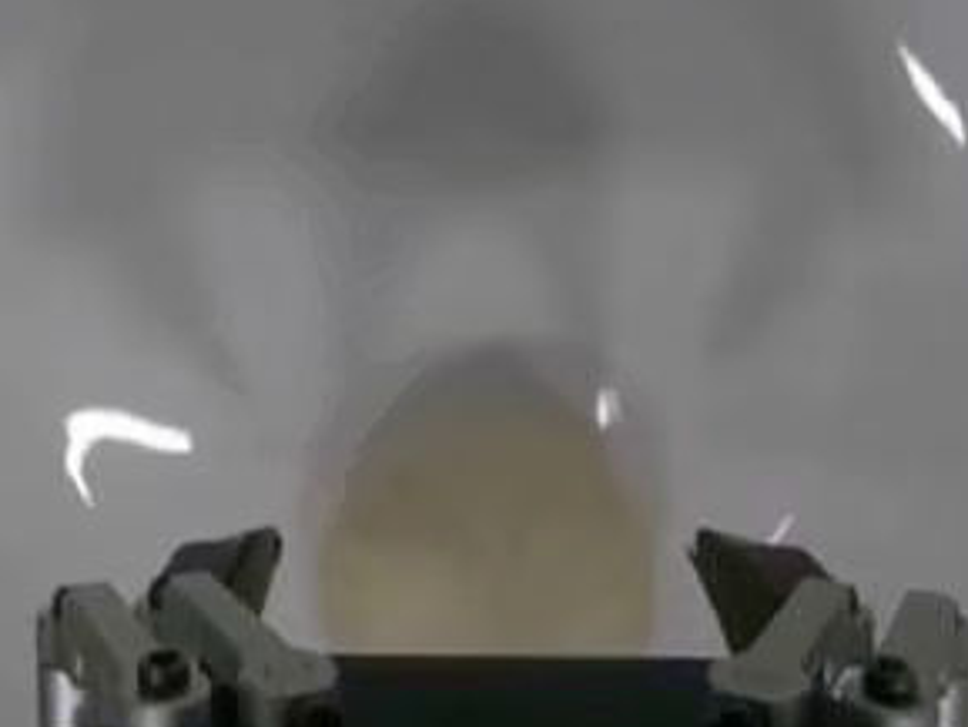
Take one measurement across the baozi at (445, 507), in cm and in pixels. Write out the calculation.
Real size ≈ 7.8 cm
Edge pixels: (336, 507), (641, 507)
Size in the image = 641 - 336 = 305 px
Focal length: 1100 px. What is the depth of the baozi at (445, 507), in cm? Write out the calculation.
Depth = focal length · real size / size in the image = 1100 · 7.8 / 305 = 28.1 cm
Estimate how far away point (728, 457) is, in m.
0.281
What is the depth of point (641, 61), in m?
0.268
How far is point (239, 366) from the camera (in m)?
0.270
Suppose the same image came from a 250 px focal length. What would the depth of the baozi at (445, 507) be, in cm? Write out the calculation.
Depth = focal length · real size / size in the image = 250 · 7.8 / 305 = 6.4 cm
